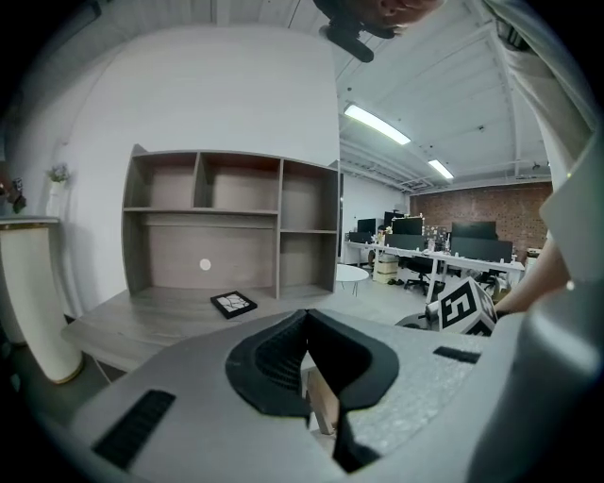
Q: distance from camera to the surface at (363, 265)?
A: Roughly 4.077 meters
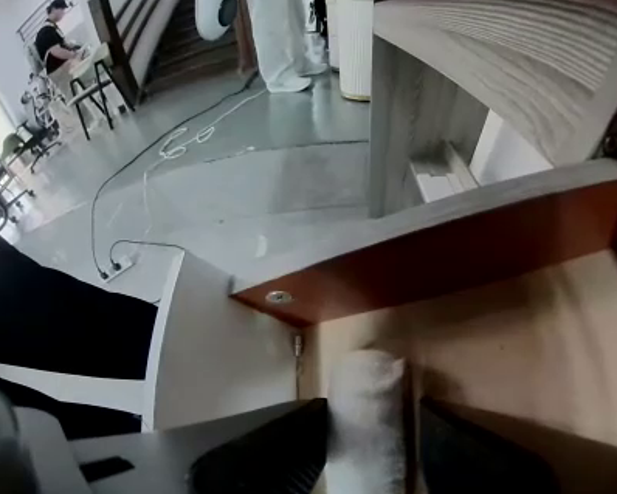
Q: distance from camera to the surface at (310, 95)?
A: Roughly 1.219 meters
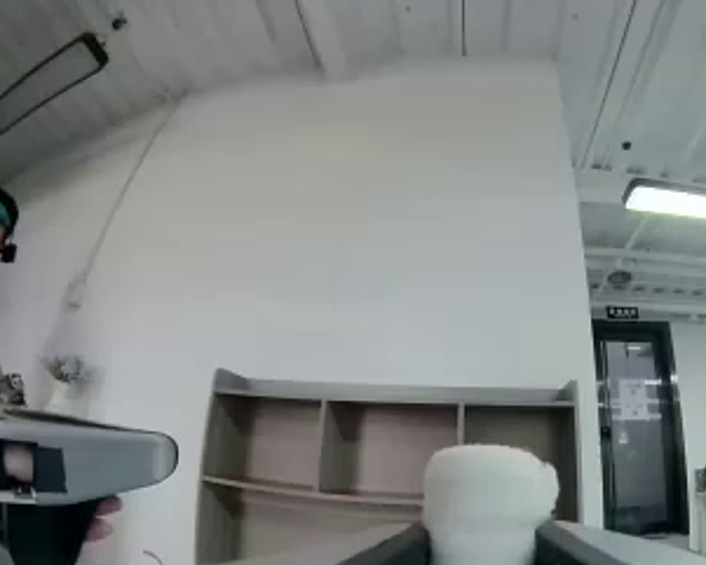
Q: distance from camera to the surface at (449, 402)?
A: Roughly 0.719 meters
